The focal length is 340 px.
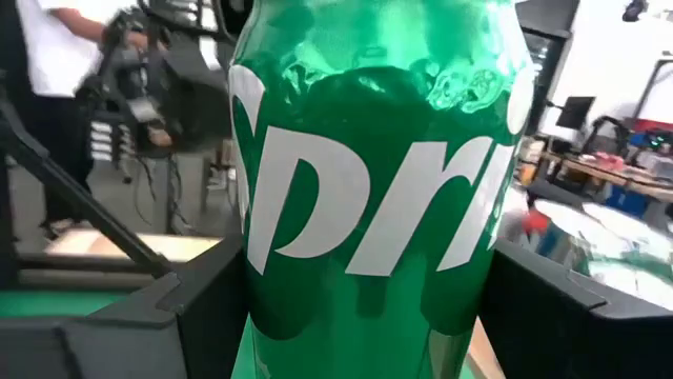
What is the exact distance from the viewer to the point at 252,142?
69 mm

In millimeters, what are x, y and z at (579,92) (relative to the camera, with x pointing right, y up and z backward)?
(2703, 1028, -3721)

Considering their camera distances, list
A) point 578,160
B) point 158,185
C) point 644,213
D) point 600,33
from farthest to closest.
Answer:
1. point 600,33
2. point 578,160
3. point 644,213
4. point 158,185

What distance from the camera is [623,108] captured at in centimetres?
348.8

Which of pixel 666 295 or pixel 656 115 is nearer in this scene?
pixel 666 295

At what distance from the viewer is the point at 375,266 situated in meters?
0.069

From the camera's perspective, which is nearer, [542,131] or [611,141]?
[611,141]

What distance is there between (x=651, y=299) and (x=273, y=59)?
232 millimetres

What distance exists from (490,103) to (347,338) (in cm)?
5.6

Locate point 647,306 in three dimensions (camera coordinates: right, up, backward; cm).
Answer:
(5.6, -2.2, -6.1)

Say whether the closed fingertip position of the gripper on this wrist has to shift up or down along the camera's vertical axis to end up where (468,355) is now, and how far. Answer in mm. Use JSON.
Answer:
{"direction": "down", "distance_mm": 132}

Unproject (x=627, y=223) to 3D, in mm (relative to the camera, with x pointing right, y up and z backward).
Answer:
(245, -32, -282)

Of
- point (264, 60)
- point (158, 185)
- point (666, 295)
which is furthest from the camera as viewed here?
point (158, 185)

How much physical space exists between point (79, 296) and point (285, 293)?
1.789ft

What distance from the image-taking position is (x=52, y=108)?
4.564ft

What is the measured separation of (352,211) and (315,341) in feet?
0.109

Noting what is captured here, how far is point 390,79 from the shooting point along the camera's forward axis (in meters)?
0.058

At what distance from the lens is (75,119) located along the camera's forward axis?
1.436 meters

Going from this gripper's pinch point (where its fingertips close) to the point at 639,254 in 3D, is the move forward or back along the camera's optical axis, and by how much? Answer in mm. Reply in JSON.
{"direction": "forward", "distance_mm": 133}

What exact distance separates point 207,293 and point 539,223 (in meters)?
0.289

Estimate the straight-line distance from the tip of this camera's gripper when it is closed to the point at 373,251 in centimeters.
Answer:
4.2

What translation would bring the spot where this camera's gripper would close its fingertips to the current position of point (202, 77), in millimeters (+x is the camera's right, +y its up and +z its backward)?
(-86, 80, -86)

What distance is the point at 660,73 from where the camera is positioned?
128.72 inches

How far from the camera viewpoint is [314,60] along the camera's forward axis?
6.0cm

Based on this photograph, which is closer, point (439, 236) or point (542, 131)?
point (439, 236)

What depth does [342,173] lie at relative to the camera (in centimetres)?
6.3
